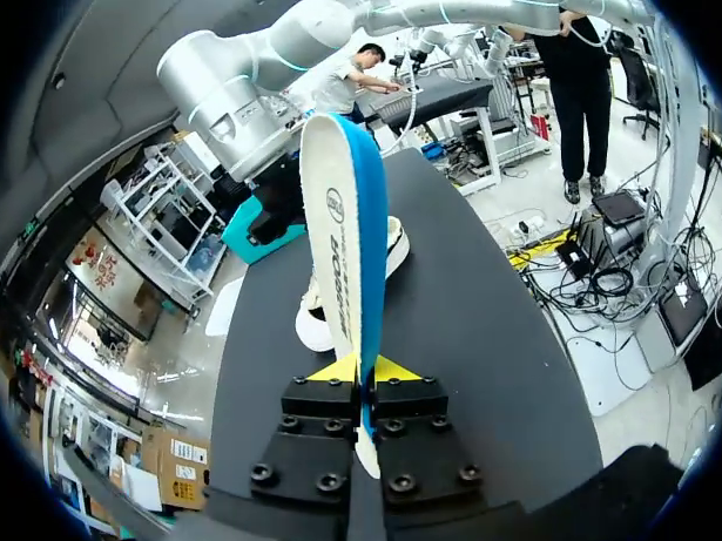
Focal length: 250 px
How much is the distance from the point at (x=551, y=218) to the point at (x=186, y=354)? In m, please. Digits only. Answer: 3.697
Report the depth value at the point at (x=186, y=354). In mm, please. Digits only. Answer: 2312
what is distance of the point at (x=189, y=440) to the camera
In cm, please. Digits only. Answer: 139.5
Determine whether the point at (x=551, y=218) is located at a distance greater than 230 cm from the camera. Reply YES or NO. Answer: NO.
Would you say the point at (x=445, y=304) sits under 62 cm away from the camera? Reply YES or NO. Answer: YES.
